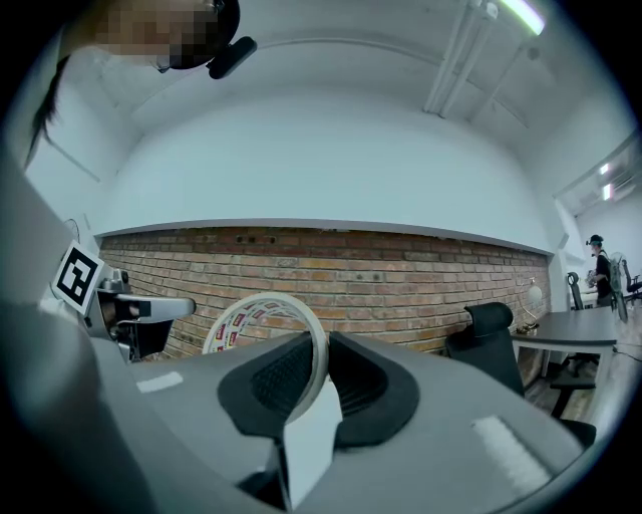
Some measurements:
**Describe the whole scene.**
A wide fisheye view shows a room where a black-fingered gripper is holding a pale ring-shaped roll above a grey surface. Behind it is a wall that is brick below and plain white above, with a desk and a black chair to the right. Part of a person's head is at the top left, and another person stands in the far background on the right.

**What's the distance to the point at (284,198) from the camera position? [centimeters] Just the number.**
71.6

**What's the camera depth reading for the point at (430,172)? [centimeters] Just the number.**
78.2

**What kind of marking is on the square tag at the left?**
A black and white square marker pattern

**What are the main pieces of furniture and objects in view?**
Gripper, ring-shaped roll, square marker tag, black chair, grey desk

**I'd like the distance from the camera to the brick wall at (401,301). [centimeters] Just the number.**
71.6

